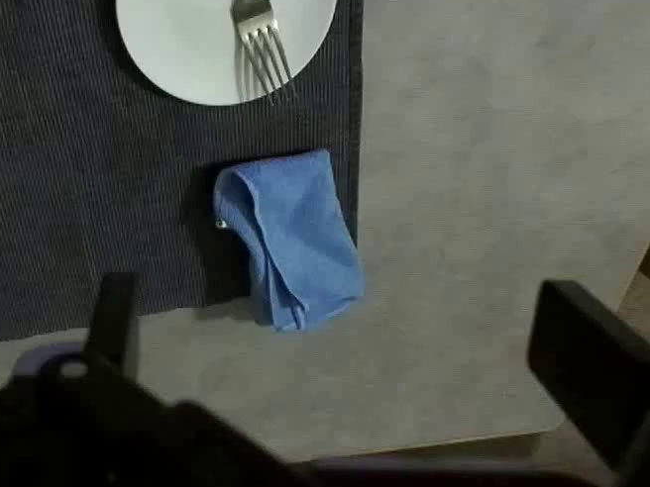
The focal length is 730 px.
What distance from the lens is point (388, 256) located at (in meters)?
0.631

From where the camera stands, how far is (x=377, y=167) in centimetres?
56.6

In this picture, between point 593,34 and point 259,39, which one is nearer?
point 259,39

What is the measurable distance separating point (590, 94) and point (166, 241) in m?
0.341

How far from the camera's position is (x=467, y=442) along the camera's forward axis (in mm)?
881

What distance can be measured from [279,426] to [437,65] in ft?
1.274

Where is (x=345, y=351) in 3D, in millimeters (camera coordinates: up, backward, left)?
(-100, -689, -17)

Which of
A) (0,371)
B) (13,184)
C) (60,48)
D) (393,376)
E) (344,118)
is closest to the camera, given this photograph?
(60,48)

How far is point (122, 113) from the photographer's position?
0.476 metres

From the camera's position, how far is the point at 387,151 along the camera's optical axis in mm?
560

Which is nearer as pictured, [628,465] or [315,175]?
[628,465]

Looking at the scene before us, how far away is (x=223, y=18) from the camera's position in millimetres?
450

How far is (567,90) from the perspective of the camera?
0.578 m

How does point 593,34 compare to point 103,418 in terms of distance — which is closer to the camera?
point 103,418

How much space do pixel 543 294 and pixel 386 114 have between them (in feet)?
1.266

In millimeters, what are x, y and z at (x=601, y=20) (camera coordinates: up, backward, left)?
(159, -549, -193)

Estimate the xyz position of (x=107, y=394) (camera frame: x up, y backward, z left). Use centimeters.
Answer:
(-2.3, -10.5, 3.2)

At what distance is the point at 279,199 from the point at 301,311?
0.301 feet

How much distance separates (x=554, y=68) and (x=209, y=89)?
258 millimetres

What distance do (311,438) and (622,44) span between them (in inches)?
17.89

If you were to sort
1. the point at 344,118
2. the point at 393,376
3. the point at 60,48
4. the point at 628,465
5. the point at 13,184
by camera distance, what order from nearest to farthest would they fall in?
the point at 628,465
the point at 60,48
the point at 13,184
the point at 344,118
the point at 393,376

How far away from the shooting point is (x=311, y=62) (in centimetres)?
49.3

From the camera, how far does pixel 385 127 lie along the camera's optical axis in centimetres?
54.6
